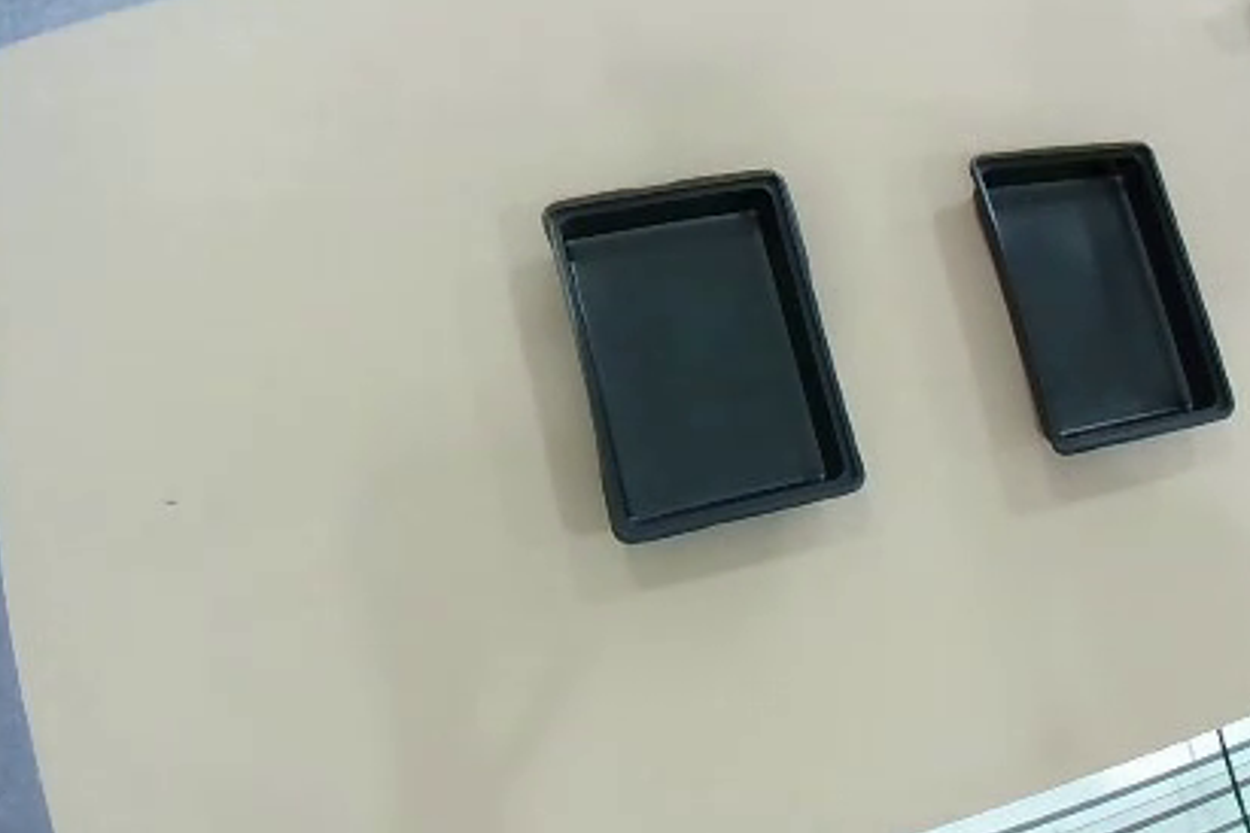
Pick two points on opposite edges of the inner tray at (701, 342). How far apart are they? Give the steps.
True size ~ 18.9 cm
Edge pixels: (663, 187), (741, 516)
Size in pixels = sqrt((741 - 663)**2 + (516 - 187)**2) = 338 px
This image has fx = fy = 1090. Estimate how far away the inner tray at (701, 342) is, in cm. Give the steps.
Depth = focal length * true size / size in pixels = 1090 * 18.9 / 338 = 60.9 cm
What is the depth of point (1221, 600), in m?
0.662
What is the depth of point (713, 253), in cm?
61.4
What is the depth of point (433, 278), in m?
0.581
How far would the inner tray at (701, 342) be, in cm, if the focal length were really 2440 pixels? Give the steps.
Depth = focal length * true size / size in pixels = 2440 * 18.9 / 338 = 136.4 cm
